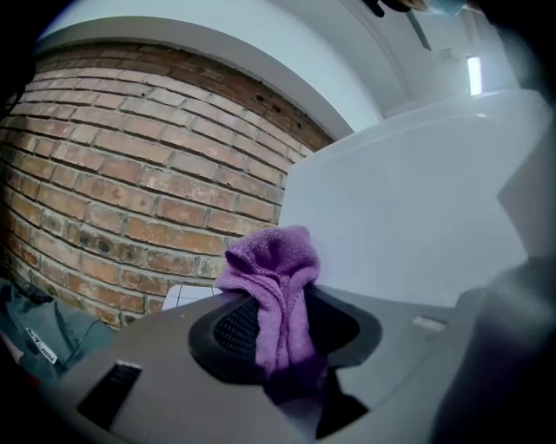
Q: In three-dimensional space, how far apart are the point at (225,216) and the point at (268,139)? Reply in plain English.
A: Best guess: 295 millimetres.
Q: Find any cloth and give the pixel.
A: (273,273)
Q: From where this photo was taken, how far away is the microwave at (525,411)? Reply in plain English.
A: I don't see any microwave in this image.
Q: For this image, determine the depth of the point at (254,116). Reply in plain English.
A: I'd say 372 millimetres.
